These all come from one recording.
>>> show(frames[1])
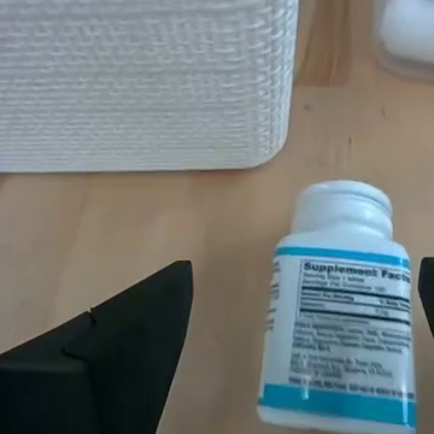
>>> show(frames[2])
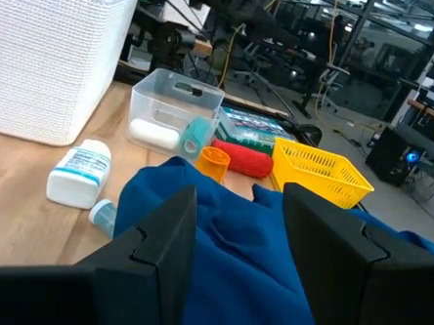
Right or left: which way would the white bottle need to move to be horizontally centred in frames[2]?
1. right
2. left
1
